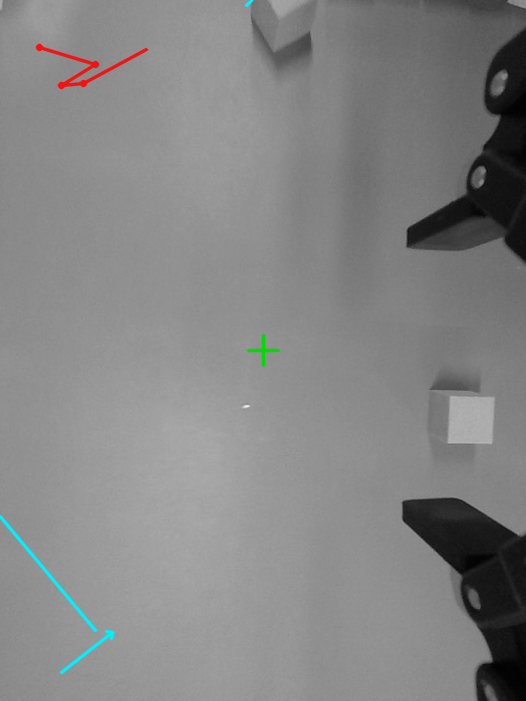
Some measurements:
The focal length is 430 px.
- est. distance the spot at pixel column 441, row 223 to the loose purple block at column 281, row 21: 527 mm.
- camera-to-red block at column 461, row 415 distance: 529 mm.
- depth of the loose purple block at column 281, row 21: 509 mm.
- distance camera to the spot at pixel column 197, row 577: 561 mm.
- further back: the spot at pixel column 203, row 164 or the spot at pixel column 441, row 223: The spot at pixel column 203, row 164.
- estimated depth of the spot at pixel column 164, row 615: 558 mm.
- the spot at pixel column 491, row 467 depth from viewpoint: 595 mm.
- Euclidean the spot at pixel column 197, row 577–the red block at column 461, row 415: 402 mm.
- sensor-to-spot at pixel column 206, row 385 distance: 559 mm.
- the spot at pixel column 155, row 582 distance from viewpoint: 556 mm.
